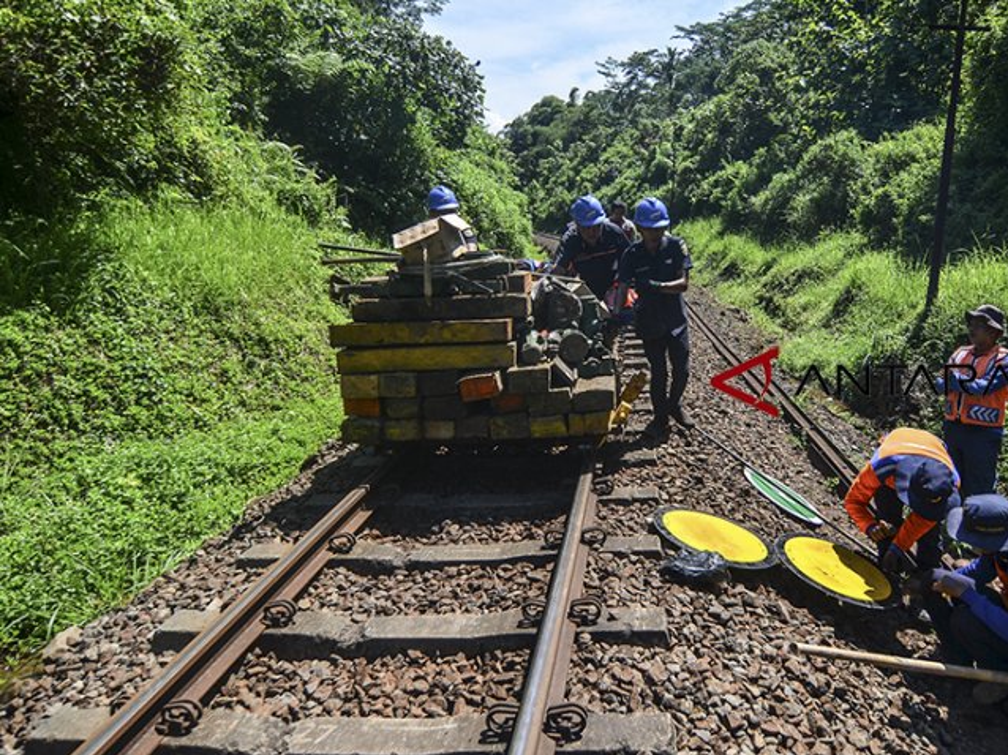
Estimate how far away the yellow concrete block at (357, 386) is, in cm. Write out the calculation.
Opposite edges: (339, 387), (379, 386)
Real span ~ 27.8 cm
Span in the image = sqrt((379 - 339)**2 + (387 - 386)**2) = 40 px
Focal length ~ 670 px
Distance = focal length * real span / span in the image = 670 * 27.8 / 40 = 465.6 cm
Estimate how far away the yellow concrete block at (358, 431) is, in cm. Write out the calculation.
Opposite edges: (340, 430), (382, 432)
Real span ~ 30.1 cm
Span in the image = sqrt((382 - 340)**2 + (432 - 430)**2) = 42 px
Distance = focal length * real span / span in the image = 670 * 30.1 / 42 = 480.2 cm
